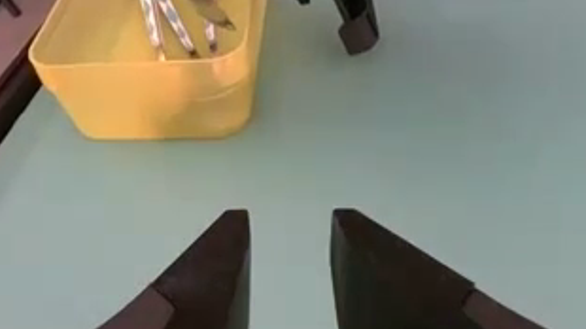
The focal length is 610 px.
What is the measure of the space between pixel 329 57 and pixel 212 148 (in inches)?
4.11

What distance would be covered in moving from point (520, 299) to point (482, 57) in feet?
0.546

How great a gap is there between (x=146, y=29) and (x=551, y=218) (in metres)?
0.298

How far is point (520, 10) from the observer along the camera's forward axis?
419mm

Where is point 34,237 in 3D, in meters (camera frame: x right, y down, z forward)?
(-0.144, 0.041, 0.330)

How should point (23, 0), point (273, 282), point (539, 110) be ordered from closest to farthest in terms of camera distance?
1. point (273, 282)
2. point (539, 110)
3. point (23, 0)

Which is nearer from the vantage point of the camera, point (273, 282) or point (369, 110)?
point (273, 282)

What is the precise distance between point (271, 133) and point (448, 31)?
14.3cm

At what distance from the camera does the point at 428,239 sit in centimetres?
30.9

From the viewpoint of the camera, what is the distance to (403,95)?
14.85 inches

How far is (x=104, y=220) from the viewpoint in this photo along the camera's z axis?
13.16 inches

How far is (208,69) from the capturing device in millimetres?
325

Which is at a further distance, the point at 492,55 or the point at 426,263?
the point at 492,55

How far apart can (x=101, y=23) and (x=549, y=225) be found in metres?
0.310

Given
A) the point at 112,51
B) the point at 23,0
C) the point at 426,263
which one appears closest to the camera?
the point at 426,263

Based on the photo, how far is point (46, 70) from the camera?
1.077 feet

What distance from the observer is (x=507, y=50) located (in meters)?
0.393

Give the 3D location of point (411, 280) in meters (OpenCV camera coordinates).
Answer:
(0.014, 0.014, 0.079)

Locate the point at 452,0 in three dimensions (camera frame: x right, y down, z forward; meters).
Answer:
(0.110, -0.115, 0.434)

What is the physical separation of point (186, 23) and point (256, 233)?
194mm

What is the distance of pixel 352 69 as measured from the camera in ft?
1.305

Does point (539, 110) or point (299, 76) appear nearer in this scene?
point (539, 110)

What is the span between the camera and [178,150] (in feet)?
1.196
